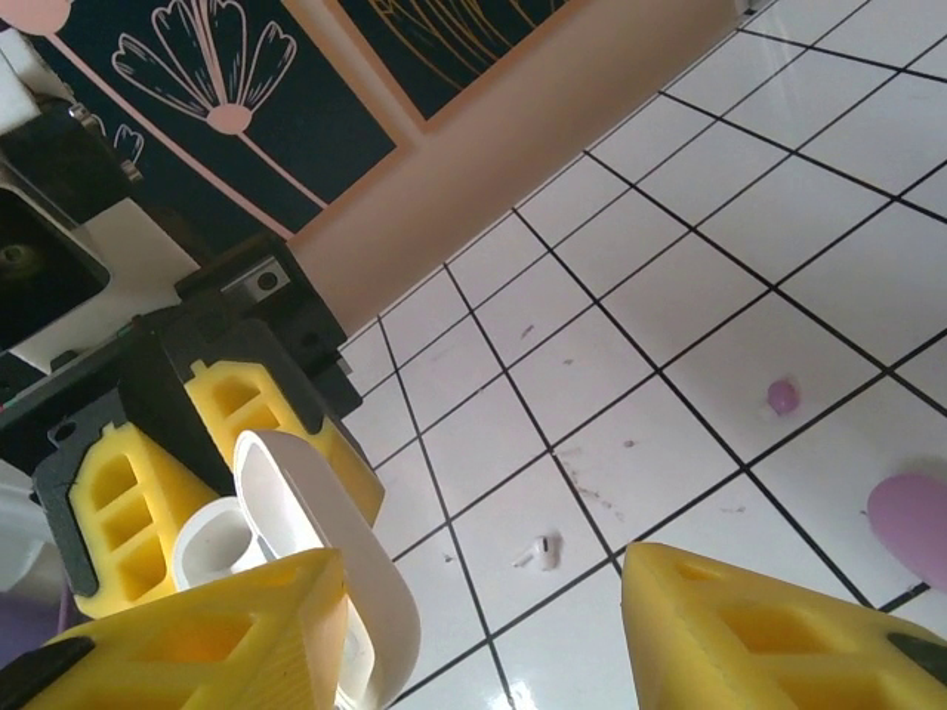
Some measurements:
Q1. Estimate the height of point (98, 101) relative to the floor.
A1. ~0.330 m

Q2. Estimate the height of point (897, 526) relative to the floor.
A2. ~0.023 m

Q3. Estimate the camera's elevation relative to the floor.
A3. ~0.358 m

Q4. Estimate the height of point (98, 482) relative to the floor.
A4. ~0.302 m

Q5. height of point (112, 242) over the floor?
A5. ~0.329 m

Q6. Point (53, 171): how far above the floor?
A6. ~0.348 m

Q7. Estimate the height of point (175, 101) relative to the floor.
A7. ~0.288 m

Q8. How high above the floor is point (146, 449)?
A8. ~0.299 m

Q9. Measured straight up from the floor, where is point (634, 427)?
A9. ~0.000 m

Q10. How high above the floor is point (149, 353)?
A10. ~0.305 m

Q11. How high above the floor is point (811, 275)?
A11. ~0.000 m

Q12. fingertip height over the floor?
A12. ~0.278 m

